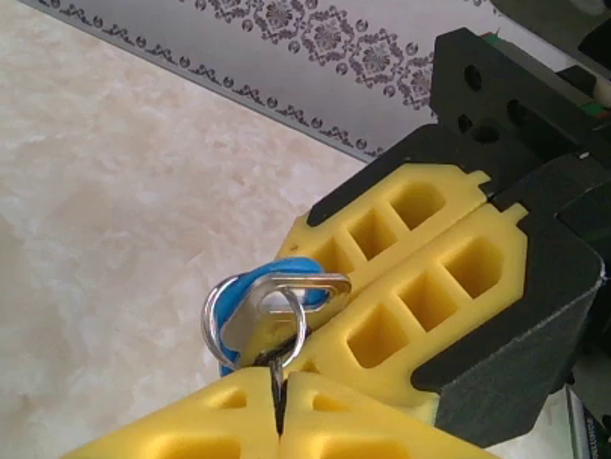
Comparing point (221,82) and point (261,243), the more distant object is point (221,82).
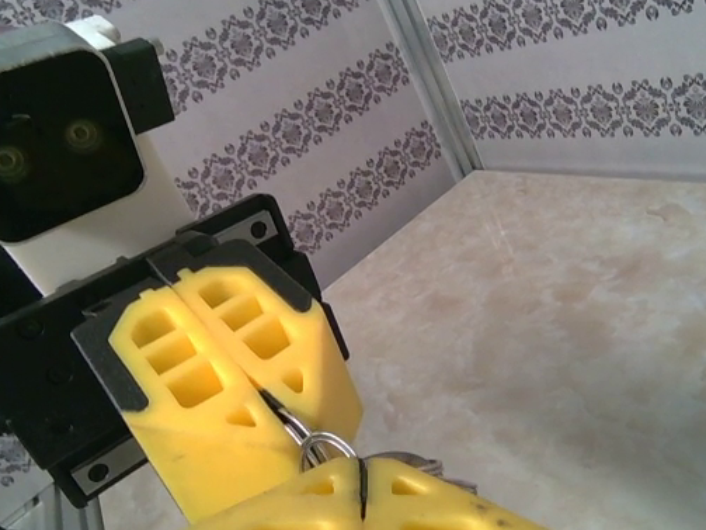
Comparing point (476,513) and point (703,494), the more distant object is point (703,494).
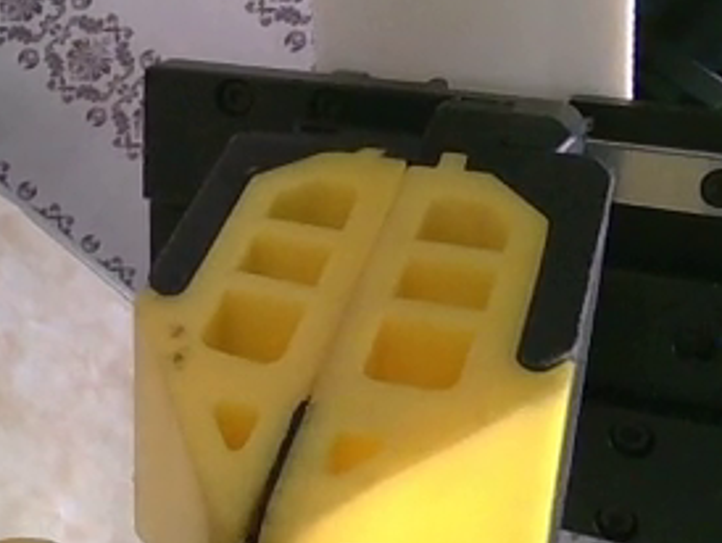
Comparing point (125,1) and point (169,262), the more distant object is point (125,1).
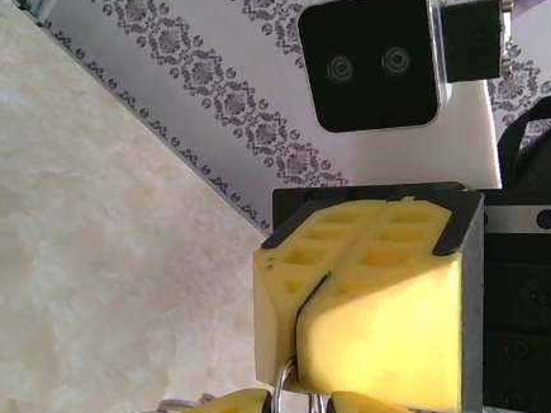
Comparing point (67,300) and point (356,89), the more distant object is point (67,300).
